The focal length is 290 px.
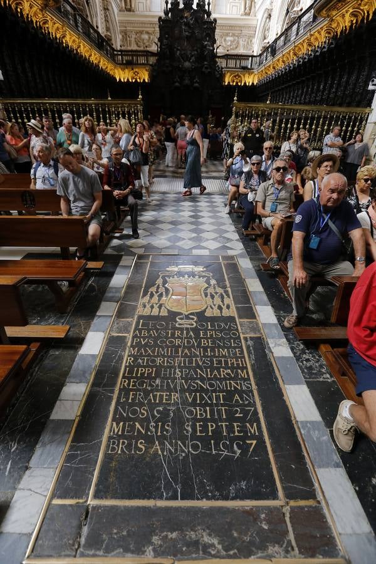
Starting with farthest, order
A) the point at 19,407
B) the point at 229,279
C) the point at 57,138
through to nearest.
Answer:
the point at 57,138 → the point at 229,279 → the point at 19,407

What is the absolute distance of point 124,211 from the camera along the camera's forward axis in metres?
5.76

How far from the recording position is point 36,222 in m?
3.24

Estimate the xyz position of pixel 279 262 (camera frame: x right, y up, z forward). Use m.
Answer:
(1.19, 0.25, 3.69)

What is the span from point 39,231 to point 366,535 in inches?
146

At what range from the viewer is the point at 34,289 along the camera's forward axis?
3.51 metres

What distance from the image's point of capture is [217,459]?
1801 millimetres

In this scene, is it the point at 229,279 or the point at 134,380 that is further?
the point at 229,279

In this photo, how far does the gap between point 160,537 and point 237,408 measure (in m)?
0.91

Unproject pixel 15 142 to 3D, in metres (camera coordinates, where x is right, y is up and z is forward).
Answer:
(-3.99, 3.22, 6.58)

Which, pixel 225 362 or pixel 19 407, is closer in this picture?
pixel 19 407

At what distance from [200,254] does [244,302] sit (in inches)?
56.9

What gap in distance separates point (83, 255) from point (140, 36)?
33076 millimetres

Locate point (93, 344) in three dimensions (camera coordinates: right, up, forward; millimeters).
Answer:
(-892, -596, 2695)

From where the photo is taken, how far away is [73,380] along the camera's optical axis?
234 cm

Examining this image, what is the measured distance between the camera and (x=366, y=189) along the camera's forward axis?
341 centimetres

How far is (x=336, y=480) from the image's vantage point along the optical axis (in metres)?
1.69

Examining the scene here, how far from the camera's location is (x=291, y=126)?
33.7 feet

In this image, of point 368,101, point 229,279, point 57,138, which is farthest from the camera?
point 368,101

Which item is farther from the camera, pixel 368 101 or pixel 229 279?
pixel 368 101

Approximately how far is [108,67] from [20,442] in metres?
24.1

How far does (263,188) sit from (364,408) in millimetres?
3282

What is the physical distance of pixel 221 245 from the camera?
4.89 meters
